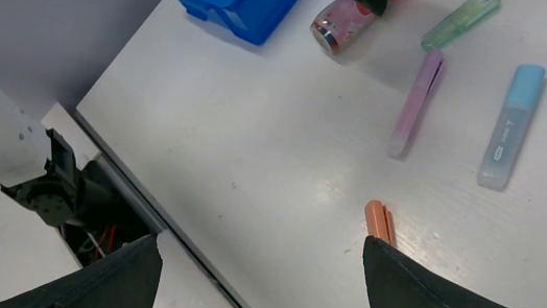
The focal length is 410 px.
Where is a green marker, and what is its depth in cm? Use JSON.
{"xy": [483, 3], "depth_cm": 41.1}
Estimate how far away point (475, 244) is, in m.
0.347
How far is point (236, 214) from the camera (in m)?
0.473
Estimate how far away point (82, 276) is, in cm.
10.2
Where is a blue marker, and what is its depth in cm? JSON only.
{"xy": [521, 102], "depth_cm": 35.7}
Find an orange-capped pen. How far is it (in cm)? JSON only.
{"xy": [377, 214], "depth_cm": 37.7}
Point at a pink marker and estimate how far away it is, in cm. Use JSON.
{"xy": [432, 65], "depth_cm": 40.6}
